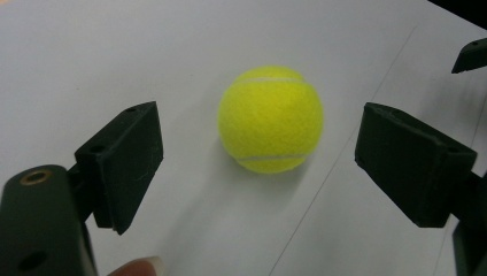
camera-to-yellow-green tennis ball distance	130 mm
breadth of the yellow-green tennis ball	60 mm
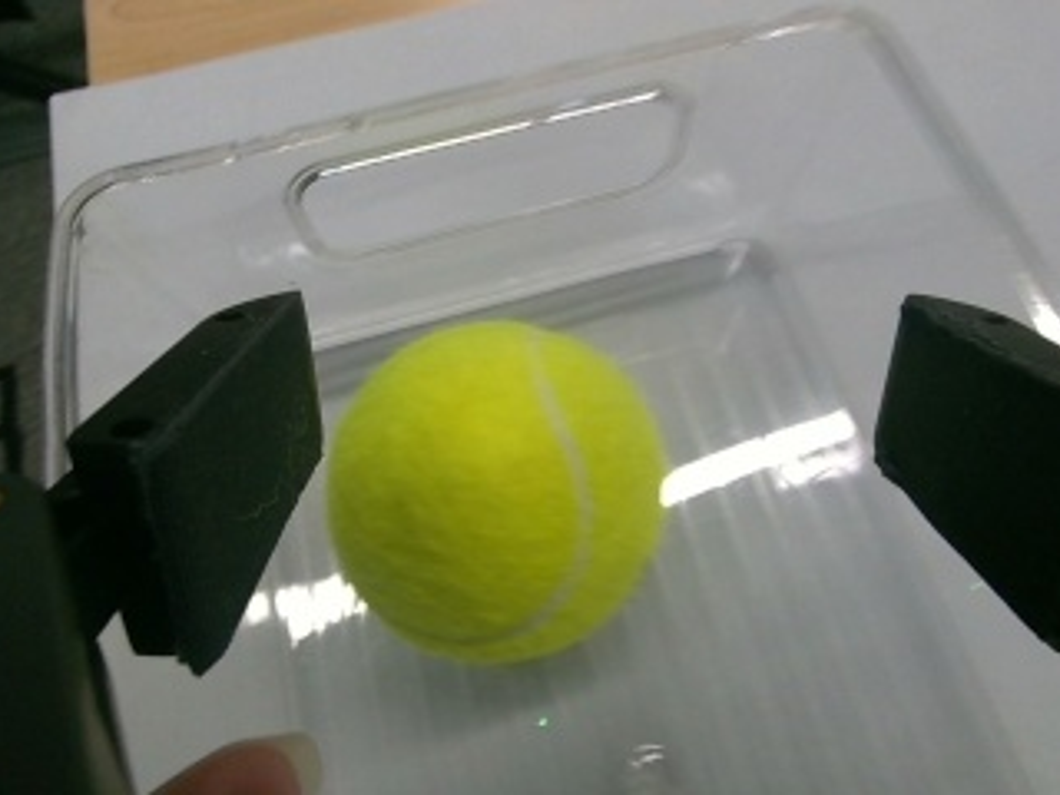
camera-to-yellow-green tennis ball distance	118 mm
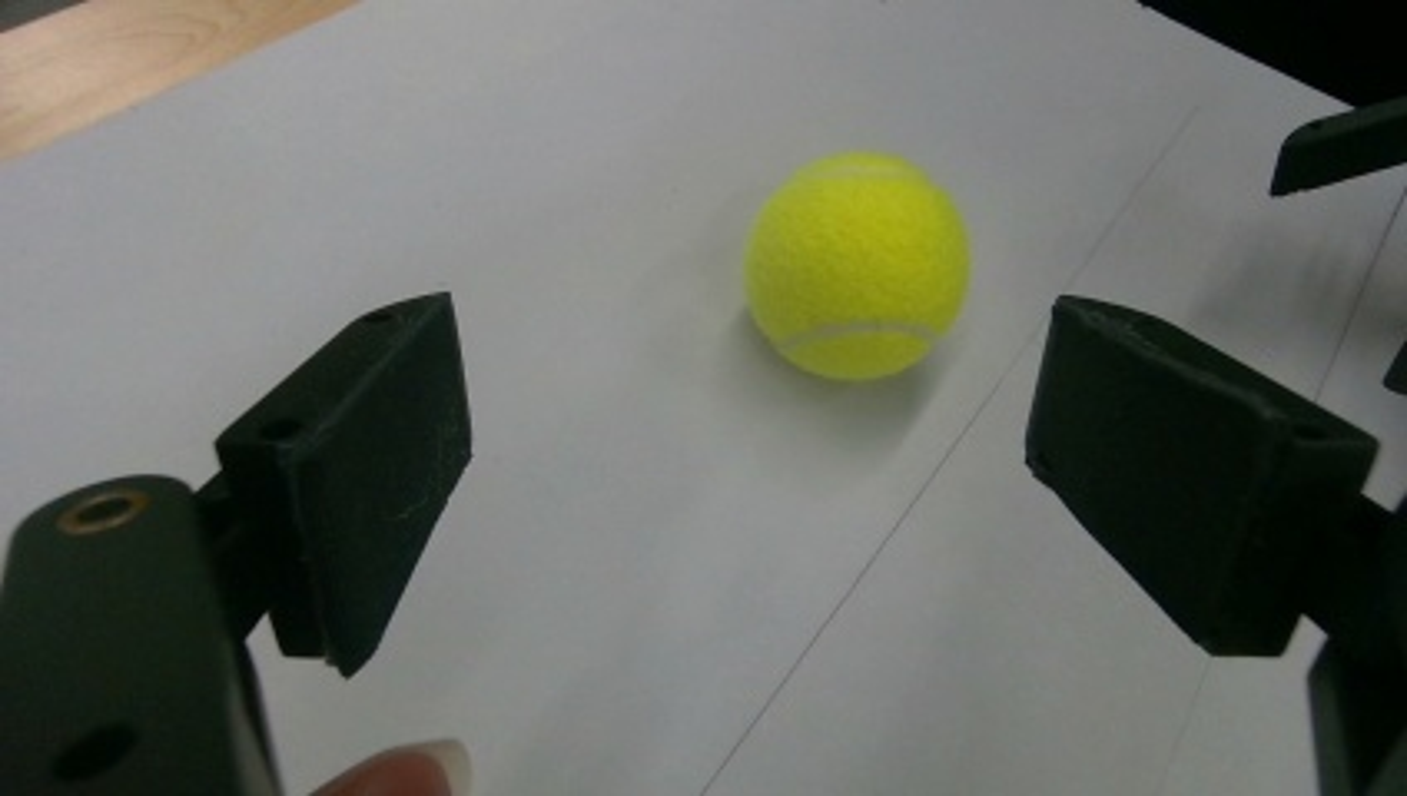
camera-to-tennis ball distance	189 mm
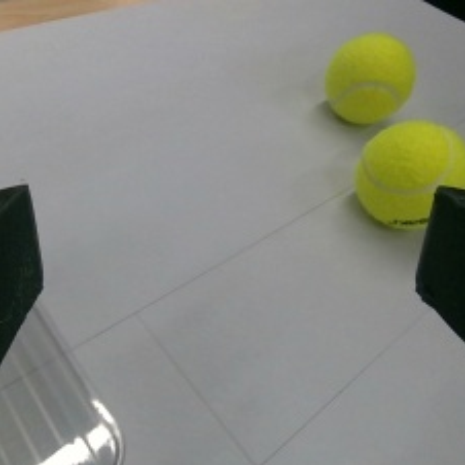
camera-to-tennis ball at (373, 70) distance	318 mm
